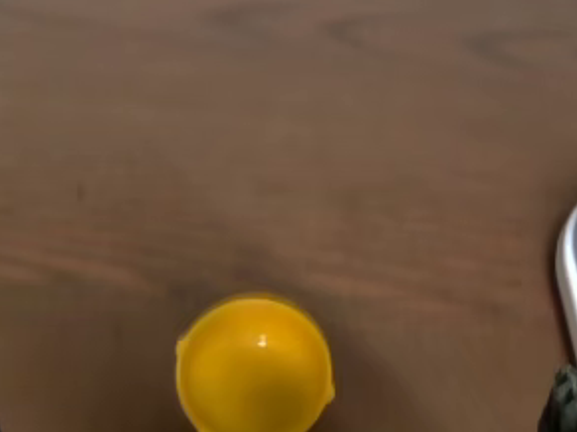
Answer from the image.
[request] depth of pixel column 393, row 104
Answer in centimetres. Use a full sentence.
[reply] The z-distance from the camera to pixel column 393, row 104 is 44.3 centimetres.
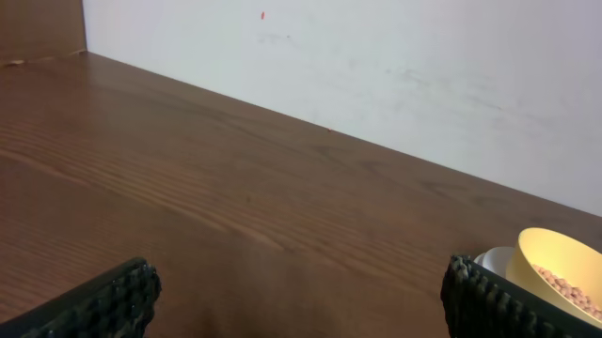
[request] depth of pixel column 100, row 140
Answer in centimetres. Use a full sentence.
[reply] The z-distance from the camera to pixel column 100, row 140 is 39.0 centimetres.
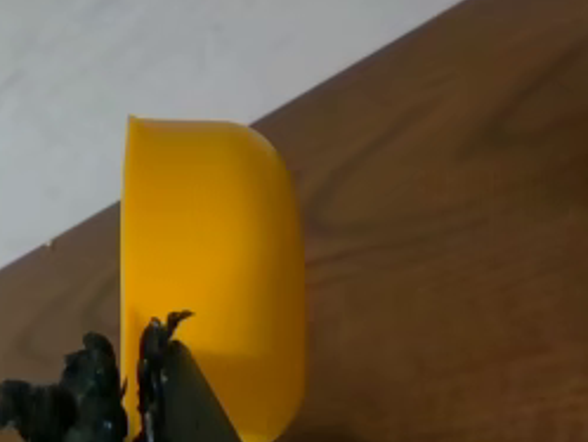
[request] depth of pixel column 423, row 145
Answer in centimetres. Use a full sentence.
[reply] The z-distance from the camera to pixel column 423, row 145 is 43.6 centimetres.
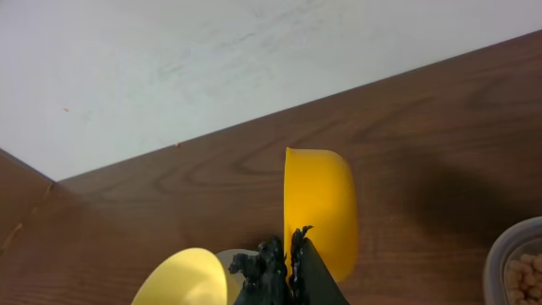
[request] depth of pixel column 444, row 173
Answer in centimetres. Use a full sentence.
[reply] The z-distance from the camera to pixel column 444, row 173 is 30.1 centimetres.
